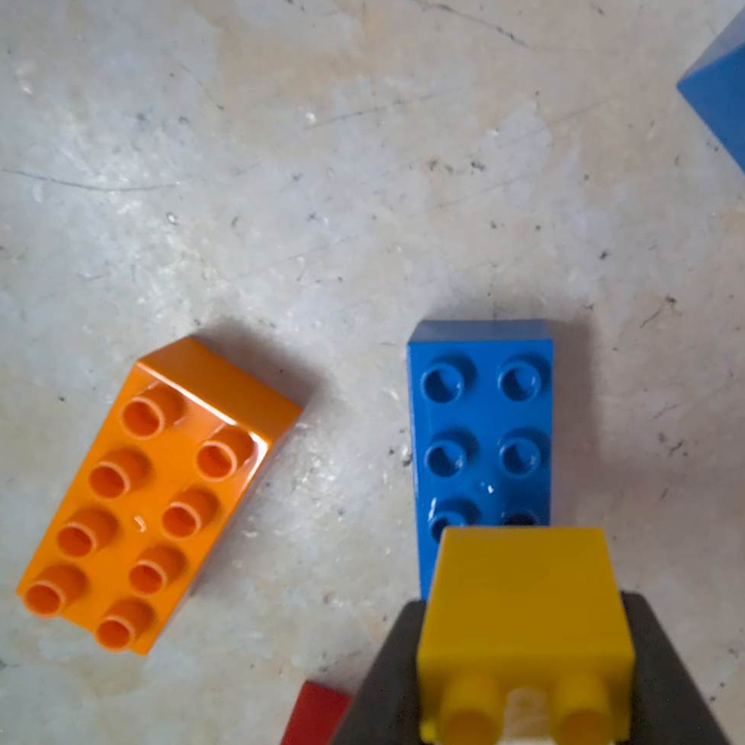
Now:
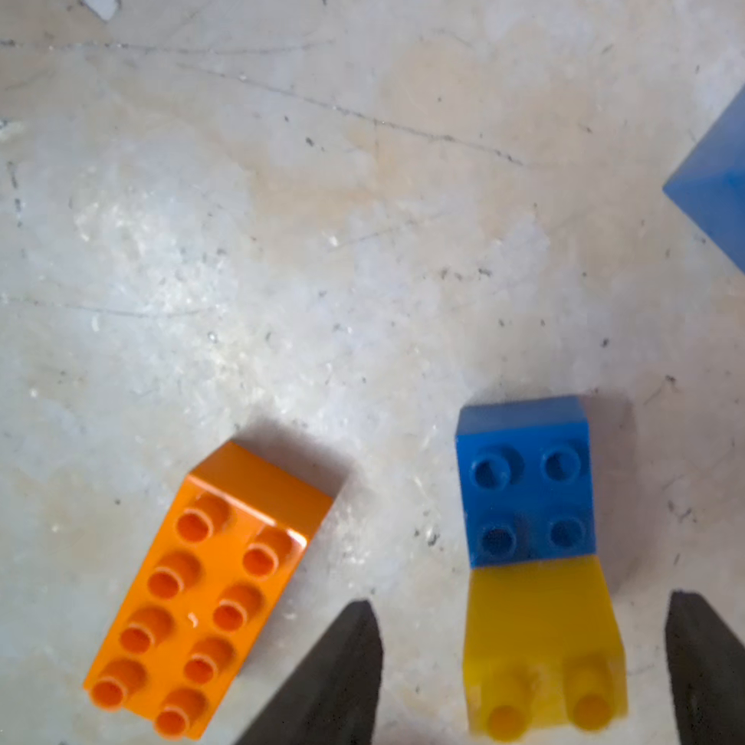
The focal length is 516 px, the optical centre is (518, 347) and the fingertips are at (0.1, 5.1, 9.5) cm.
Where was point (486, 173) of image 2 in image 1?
[484, 52]
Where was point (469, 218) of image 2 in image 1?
[463, 103]
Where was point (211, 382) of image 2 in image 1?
[170, 270]
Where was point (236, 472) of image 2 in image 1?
[193, 368]
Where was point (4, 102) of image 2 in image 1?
out of view
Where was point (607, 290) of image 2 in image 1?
[609, 196]
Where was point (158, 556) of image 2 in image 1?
[102, 451]
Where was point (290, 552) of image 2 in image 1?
[250, 456]
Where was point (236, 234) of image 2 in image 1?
[201, 100]
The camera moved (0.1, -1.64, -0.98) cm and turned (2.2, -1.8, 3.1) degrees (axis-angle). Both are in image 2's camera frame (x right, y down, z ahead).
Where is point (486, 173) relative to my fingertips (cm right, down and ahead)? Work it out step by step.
Same point in image 1: (484, 52)
Lens distortion: small
Corrected for the turn = (484, 52) rotated by (-2.2, 1.8, -3.1) degrees = (486, 80)
Shift in y = 80 − 173 = -93 px
Pixels from centre = 80 − 347 = -267 px
Depth = (focal length × move down − pixels from centre × move ahead) / shift = (516 × (-1.64) − (-267) × (-0.98)) / (-93) = (-846.24 − 261.66) / (-93) = -1107.9 / (-93) = 11.9 cm
Right of the camera ≈ -0.7 cm
Down from the camera ≈ -3.7 cm
From the fingertips = (right, down, depth) − fingertips = (-0.7, -3.7, 11.9) − (0.1, 5.1, 9.5) = (-0.8, -8.8, 2.4) cm
Between the fingers? no
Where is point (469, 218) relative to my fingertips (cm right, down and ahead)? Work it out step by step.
Same point in image 1: (463, 103)
Lens distortion: small
Corrected for the turn = (463, 103) rotated by (-2.2, 1.8, -3.1) degrees = (468, 130)
Shift in y = 130 − 218 = -88 px
Pixels from centre = 130 − 347 = -217 px
Depth = (focal length × move down − pixels from centre × move ahead) / shift = (516 × (-1.64) − (-217) × (-0.98)) / (-88) = (-846.24 − 212.66) / (-88) = -1058.9 / (-88) = 12.0 cm
Right of the camera ≈ -1.1 cm
Down from the camera ≈ -2.8 cm
From the fingertips = (right, down, depth) − fingertips = (-1.1, -2.8, 12.0) − (0.1, 5.1, 9.5) = (-1.2, -7.9, 2.5) cm
Between the fingers? no
